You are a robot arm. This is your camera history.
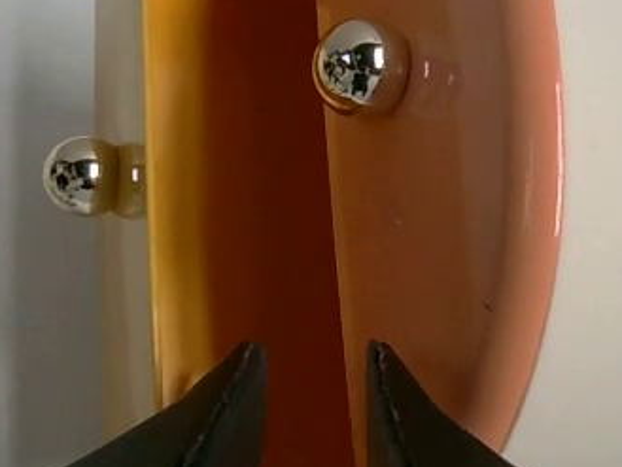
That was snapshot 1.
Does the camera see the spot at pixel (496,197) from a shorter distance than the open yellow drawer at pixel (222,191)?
yep

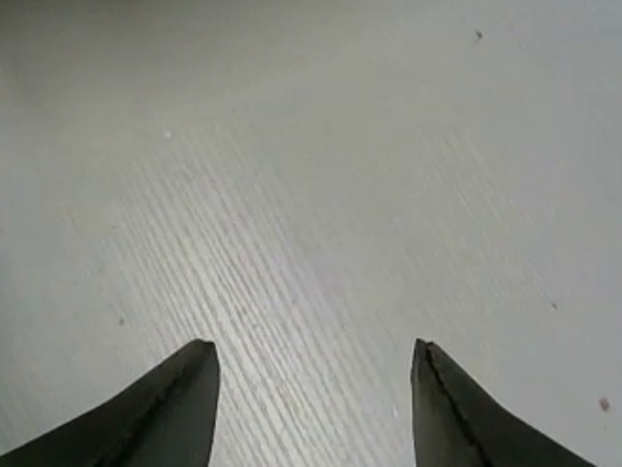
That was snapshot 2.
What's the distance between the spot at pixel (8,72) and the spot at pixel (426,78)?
204 mm

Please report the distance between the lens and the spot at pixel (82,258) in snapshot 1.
343 mm

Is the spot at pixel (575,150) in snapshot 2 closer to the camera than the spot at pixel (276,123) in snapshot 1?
nope

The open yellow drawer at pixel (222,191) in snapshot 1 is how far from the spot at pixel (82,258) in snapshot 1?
121 mm

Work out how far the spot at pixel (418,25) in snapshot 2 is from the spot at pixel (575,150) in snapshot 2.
109 mm

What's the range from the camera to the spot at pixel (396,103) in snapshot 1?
167 mm

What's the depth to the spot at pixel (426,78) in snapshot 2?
394 mm

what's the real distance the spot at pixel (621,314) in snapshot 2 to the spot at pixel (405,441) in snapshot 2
138 mm

